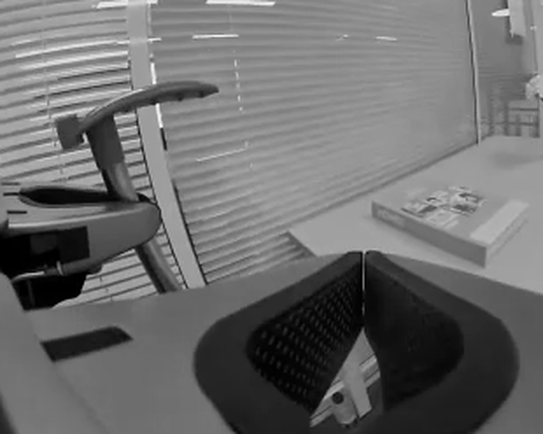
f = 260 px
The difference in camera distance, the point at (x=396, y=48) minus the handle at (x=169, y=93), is 0.38 m.
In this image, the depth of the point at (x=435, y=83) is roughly 0.64 m.
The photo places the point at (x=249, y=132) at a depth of 0.52 m.
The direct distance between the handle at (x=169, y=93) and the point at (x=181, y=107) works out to 0.33 m.
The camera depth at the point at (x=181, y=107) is 0.46 m.
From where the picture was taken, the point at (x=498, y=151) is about 0.66 m away.
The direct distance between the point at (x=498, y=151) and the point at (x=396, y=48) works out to 0.52 m.
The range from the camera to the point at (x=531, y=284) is 0.25 m.
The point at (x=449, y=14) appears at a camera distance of 0.57 m.
